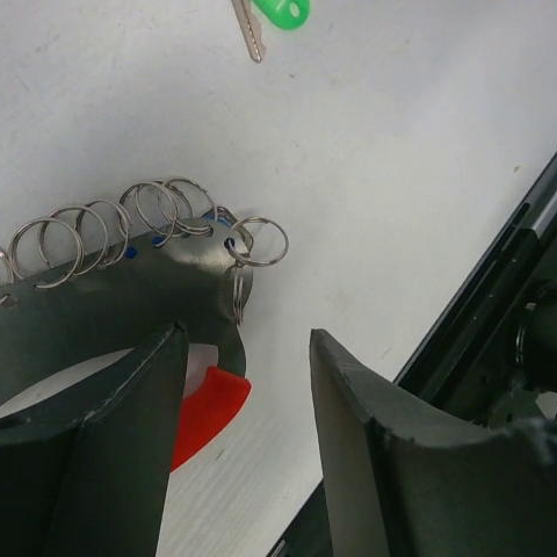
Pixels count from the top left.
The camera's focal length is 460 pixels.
**Question:** How far off is the bare silver key from the hand's fingertips? I need it in mm. Number only.
**Answer:** 120

